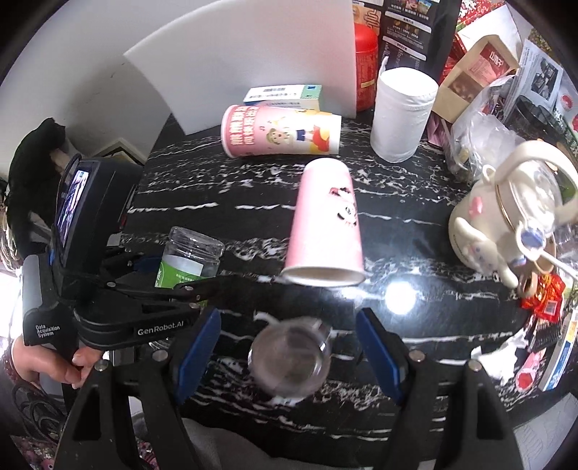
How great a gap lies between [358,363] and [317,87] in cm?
38.5

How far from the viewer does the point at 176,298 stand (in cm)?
14.5

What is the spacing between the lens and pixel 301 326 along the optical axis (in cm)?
15.0

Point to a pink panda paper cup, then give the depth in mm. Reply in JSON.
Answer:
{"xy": [325, 231], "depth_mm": 202}

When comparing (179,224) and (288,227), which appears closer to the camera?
(288,227)

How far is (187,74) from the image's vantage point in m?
0.255

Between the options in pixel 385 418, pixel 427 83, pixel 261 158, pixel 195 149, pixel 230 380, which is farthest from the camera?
pixel 195 149

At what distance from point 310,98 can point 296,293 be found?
0.892ft

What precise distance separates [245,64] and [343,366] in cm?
44.1

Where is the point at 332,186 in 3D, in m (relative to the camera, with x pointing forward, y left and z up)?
(0.224, -0.047, 0.066)

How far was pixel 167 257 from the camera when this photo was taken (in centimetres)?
18.0

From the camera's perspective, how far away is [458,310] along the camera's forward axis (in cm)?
21.9

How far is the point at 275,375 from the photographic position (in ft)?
0.464

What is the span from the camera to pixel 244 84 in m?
0.288

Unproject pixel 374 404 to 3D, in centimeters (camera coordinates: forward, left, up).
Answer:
(21.4, -11.0, -19.4)

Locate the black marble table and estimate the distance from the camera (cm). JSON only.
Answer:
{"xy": [415, 253], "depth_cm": 25.2}

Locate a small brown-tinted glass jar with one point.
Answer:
[289, 362]

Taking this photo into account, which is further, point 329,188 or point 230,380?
point 230,380

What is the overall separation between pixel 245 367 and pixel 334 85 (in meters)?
0.421

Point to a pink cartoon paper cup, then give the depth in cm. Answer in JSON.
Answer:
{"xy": [282, 132], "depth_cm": 26.8}

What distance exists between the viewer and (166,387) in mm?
61
